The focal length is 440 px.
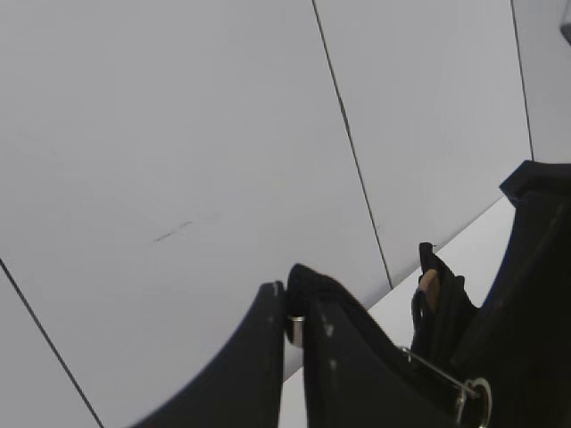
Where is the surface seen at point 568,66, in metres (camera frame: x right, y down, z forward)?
(0.448, -0.210, 0.700)

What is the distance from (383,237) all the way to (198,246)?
282 millimetres

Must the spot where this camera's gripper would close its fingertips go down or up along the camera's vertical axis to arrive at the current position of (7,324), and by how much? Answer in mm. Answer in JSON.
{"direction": "down", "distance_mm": 70}

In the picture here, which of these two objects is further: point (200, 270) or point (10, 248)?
point (200, 270)

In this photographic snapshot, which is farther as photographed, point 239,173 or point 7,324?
point 239,173

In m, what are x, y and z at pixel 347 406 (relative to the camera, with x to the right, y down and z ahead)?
(0.009, 0.031, 0.066)

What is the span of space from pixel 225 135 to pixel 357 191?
0.683ft

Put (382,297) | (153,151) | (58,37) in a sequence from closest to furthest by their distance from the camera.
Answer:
(58,37) → (153,151) → (382,297)

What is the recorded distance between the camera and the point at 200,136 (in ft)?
1.471

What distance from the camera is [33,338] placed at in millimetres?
389

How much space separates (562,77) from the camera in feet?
2.324

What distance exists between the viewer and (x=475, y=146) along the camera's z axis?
71.3 cm

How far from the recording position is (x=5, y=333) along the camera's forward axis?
0.375 m

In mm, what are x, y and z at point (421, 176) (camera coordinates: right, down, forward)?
(201, -33, 652)

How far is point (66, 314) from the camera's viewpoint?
0.403m

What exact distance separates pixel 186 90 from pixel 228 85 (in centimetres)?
4.6

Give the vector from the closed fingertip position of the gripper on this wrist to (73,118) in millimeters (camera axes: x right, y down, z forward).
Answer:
(-185, -105, 262)

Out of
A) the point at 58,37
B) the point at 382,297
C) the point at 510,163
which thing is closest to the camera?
the point at 58,37

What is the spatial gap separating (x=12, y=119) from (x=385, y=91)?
16.74 inches

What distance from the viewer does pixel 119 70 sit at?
396mm

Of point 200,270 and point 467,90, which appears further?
point 467,90

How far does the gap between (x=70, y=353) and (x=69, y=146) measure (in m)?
0.191

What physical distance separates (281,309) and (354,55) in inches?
19.44

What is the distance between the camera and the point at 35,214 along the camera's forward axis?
37.7 centimetres

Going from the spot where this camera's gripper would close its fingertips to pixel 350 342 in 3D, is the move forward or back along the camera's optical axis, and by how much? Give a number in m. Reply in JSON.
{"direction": "back", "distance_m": 0.033}

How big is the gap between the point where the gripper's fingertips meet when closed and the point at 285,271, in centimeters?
42.2

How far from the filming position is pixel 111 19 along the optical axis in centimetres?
38.6
